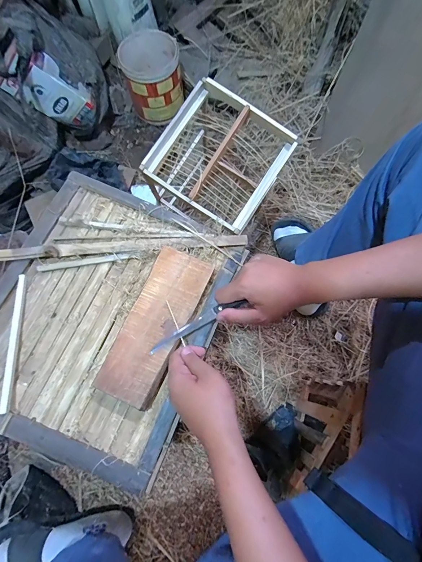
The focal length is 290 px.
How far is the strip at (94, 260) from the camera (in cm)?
47.1
